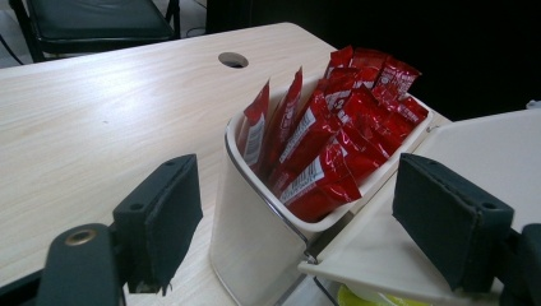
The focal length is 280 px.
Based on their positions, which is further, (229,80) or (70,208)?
(229,80)

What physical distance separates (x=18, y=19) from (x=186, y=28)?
0.966 m

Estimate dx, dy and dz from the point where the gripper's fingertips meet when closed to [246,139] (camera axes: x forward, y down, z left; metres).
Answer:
(0.013, -0.014, 0.020)

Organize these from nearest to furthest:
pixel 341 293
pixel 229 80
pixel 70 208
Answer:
pixel 341 293, pixel 70 208, pixel 229 80

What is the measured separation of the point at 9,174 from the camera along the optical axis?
0.231 m

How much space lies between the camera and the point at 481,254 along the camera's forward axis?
6.4 cm

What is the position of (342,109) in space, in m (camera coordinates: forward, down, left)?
(0.174, -0.028, -0.045)

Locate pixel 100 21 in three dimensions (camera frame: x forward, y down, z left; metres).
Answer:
(0.860, -0.414, 0.534)

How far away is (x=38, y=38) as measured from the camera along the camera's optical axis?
761 millimetres

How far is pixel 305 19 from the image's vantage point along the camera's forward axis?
3.827ft

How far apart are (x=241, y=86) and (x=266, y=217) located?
1.035ft

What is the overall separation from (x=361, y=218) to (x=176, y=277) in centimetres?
15.2

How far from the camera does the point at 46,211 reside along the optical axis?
0.218m

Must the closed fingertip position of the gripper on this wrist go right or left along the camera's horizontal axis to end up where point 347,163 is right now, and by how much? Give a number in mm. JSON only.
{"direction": "right", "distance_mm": 27}

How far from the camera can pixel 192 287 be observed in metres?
0.207

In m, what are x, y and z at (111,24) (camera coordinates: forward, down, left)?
(0.861, -0.403, 0.499)

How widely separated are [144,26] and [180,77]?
678 millimetres

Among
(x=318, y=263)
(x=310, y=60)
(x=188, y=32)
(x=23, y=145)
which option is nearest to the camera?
(x=318, y=263)

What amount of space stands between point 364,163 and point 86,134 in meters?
0.274

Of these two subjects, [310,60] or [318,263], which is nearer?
[318,263]

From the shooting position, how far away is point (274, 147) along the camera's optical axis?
0.159m

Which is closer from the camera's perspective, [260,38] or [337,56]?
[337,56]

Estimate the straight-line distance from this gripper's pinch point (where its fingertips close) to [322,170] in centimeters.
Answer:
1.5

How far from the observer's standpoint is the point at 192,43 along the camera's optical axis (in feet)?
1.485

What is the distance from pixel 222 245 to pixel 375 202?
0.100 meters

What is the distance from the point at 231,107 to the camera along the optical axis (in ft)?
1.196

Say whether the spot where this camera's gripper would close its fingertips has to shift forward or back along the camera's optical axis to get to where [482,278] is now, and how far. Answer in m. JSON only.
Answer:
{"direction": "back", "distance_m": 0.048}
